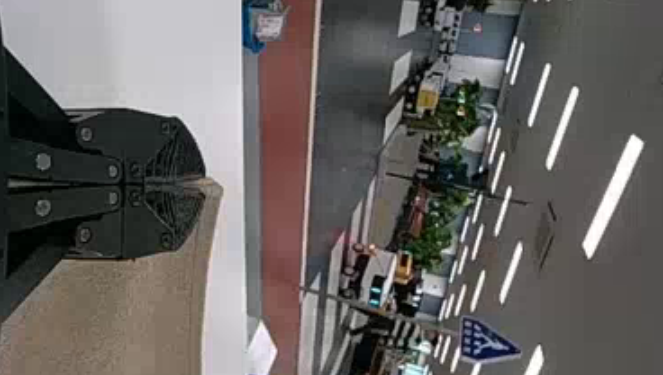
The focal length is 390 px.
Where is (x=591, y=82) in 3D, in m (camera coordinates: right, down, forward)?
(3.371, -1.367, 4.961)

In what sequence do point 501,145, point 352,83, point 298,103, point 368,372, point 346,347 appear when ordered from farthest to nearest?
point 501,145, point 368,372, point 346,347, point 352,83, point 298,103

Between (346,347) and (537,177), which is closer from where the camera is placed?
(537,177)

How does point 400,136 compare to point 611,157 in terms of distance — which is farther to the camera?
point 400,136

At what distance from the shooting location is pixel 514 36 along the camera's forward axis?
12138 mm

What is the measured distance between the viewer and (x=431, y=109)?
8494mm

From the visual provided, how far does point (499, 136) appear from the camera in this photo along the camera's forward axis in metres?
11.260

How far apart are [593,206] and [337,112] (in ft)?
9.557

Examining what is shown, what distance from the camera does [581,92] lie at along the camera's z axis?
17.346 feet

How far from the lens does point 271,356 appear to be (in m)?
2.702

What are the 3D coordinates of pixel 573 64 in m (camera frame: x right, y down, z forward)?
(3.722, -1.899, 5.888)

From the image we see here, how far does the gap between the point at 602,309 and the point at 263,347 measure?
305.4cm

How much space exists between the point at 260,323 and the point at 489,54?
1256.8cm

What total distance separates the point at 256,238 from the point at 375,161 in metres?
3.873

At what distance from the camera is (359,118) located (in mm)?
4744

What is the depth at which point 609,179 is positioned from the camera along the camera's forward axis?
12.707 feet

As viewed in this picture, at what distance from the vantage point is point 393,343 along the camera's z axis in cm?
938.7

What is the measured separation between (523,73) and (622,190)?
7.332m

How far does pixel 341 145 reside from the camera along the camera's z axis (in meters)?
4.216

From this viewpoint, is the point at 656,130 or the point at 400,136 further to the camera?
the point at 400,136

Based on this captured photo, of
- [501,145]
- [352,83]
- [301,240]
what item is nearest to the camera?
[301,240]

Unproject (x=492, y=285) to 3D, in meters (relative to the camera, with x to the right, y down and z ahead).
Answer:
(3.226, 1.965, 7.764)

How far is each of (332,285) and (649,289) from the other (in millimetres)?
3399
